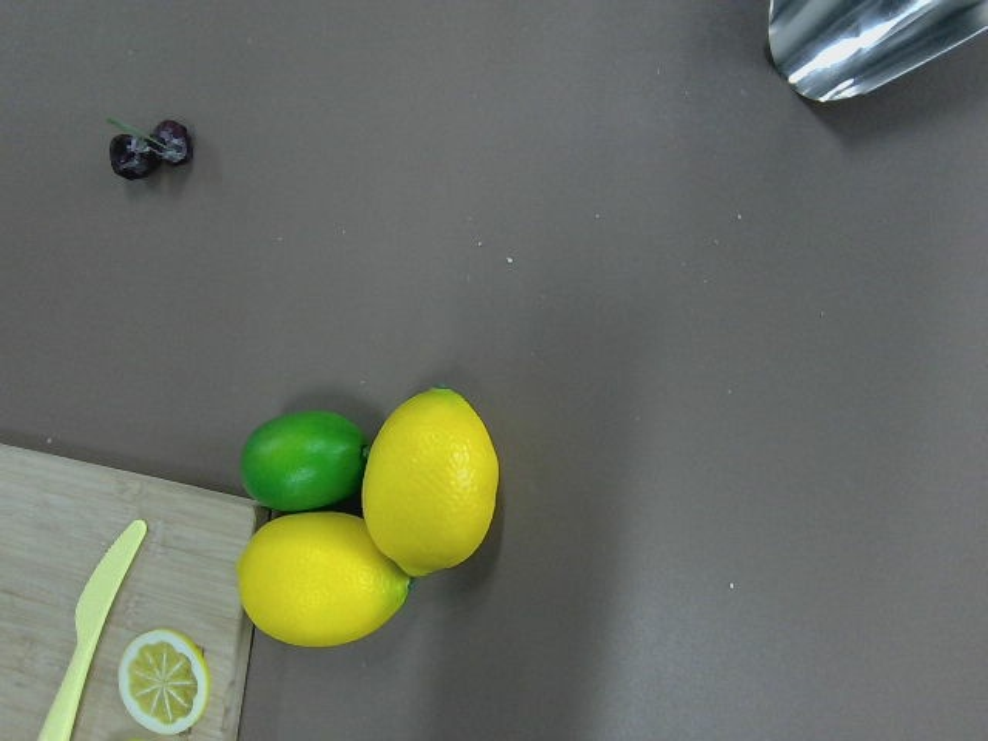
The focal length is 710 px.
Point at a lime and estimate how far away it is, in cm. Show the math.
Location: (303, 456)
Edge pixels: (303, 412), (303, 510)
Apparent span = 510 - 412 = 98 px
True span ≈ 5.0 cm
Depth = focal length × true span / apparent span = 710 × 5.0 / 98 = 36.2 cm
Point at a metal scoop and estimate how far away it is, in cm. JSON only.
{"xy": [839, 50], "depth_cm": 33.6}
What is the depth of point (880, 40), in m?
0.328
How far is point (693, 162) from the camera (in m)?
0.364
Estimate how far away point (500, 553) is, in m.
0.382
